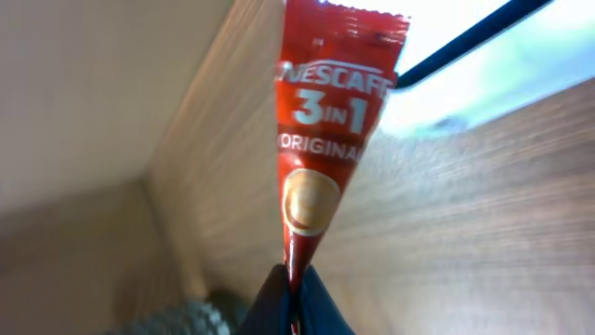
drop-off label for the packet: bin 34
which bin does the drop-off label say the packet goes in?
The label says bin 34.
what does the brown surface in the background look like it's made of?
It looks like wood.
From the camera's point of view, is the point at (x=52, y=100) or the point at (x=473, y=13) farther away?
The point at (x=52, y=100)
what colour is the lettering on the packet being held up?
The lettering is white.
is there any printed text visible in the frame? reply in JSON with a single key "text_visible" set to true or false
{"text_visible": true}
